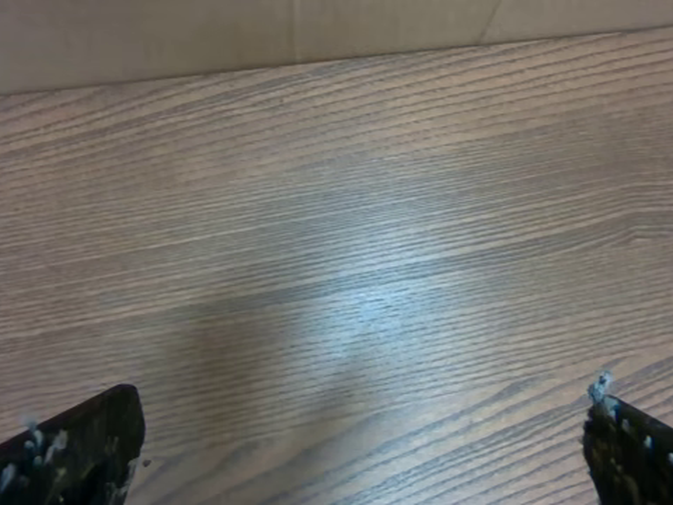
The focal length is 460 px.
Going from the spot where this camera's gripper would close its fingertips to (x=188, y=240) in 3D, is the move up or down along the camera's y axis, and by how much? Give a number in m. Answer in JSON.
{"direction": "up", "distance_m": 0.042}

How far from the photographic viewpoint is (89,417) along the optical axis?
81mm

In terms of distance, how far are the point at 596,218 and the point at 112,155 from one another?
352mm

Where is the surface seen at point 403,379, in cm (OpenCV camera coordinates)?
(4.5, 8.5, 30.2)

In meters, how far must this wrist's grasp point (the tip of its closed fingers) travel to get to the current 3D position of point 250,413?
0.220

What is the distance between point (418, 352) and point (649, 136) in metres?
0.255

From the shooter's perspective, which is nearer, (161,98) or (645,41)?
(161,98)

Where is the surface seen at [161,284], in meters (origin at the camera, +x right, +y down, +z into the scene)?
(-0.114, 0.021, 0.308)

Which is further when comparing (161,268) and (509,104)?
(509,104)

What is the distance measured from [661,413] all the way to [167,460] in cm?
33.5

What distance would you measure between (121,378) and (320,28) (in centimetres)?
26.3

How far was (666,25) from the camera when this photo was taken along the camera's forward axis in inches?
14.27

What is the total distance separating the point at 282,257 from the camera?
1.032 feet

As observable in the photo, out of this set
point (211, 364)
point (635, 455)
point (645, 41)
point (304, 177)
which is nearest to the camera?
point (635, 455)

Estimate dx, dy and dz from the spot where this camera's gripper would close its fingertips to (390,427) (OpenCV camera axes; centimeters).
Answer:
(2.9, 8.0, 20.1)

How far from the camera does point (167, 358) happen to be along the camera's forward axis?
30.0 centimetres

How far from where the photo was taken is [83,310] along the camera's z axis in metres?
0.303

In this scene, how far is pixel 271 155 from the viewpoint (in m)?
0.328

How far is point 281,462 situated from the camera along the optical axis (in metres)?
0.290

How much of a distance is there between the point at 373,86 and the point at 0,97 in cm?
25.9

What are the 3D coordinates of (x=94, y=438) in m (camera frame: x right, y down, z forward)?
(-0.042, 0.032, 0.082)

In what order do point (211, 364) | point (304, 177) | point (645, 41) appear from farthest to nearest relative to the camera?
point (645, 41) → point (304, 177) → point (211, 364)

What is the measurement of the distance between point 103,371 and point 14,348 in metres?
0.056

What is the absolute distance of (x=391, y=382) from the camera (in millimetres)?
301

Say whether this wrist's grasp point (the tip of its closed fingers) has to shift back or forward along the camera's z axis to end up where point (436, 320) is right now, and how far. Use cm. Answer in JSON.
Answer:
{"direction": "forward", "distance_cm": 21.5}

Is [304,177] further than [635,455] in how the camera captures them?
Yes

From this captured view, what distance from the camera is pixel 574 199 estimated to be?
0.331m
